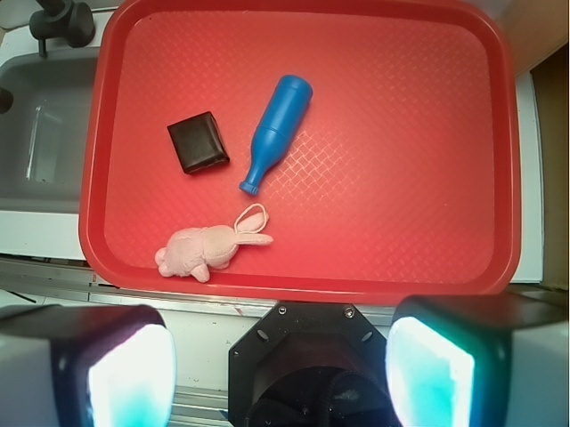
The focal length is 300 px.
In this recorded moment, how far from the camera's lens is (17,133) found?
315 mm

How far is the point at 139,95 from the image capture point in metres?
0.301

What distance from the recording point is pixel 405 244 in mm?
283

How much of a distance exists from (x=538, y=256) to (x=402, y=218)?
0.514 ft

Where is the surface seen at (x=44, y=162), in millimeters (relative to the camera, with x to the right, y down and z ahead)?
(-253, -62, 312)

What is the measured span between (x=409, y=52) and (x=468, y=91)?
0.075 meters

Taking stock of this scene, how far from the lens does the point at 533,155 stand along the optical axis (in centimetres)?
29.1

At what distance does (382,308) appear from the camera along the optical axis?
0.272m

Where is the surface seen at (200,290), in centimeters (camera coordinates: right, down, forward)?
(-6.4, 6.6, 26.7)

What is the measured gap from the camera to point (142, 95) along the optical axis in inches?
11.85

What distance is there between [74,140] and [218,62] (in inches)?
7.15

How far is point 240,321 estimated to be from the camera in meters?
0.285

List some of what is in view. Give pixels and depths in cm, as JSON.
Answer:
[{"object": "tray", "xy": [498, 134], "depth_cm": 28.5}, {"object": "pink plush rabbit", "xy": [205, 249], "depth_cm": 25.9}, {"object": "blue bottle", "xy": [275, 131], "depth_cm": 27.0}, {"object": "box", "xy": [199, 141], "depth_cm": 27.9}]

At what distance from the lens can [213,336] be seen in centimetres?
28.4

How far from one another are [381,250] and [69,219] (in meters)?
0.326
